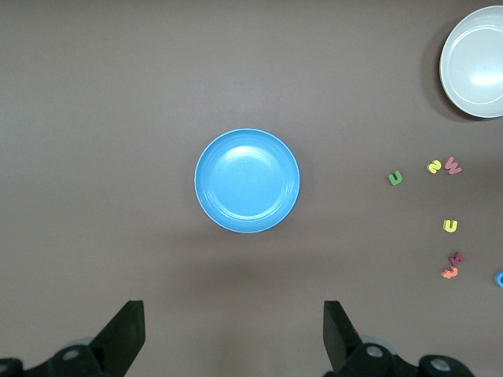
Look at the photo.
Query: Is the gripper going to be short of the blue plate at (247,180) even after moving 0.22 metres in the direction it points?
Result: Yep
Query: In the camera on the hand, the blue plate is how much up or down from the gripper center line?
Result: 0.047 metres up
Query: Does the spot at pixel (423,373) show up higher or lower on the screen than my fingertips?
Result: Lower
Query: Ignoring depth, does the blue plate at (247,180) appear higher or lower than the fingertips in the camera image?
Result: Higher
